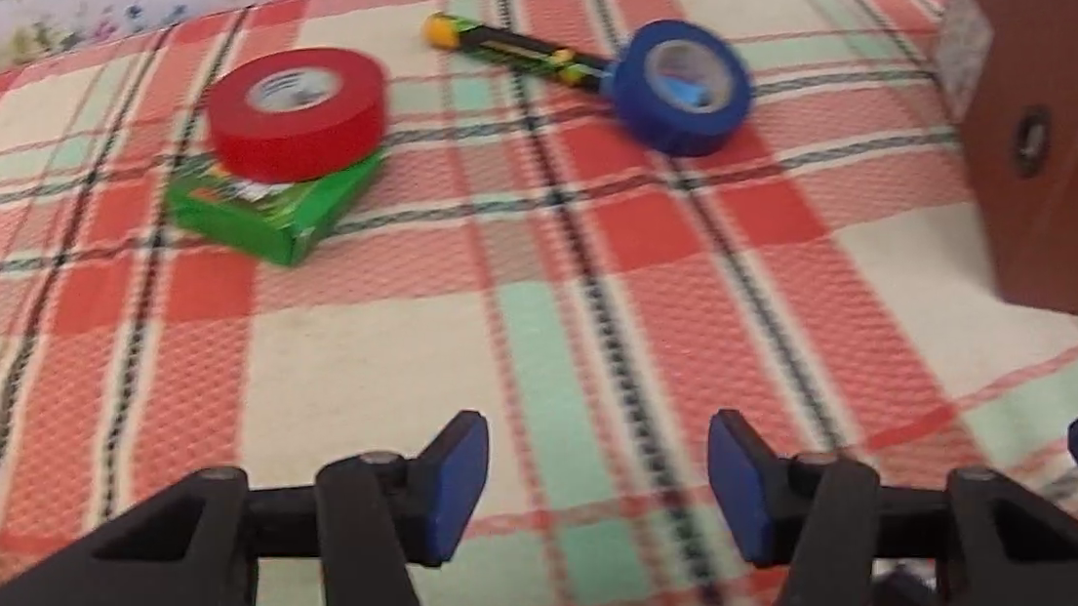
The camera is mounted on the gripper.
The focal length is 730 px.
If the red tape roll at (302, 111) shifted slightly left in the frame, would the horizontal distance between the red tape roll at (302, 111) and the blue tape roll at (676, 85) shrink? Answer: no
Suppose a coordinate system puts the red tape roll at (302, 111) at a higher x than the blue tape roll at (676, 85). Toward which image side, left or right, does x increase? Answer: left
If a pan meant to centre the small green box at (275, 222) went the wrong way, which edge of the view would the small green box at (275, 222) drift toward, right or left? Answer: left
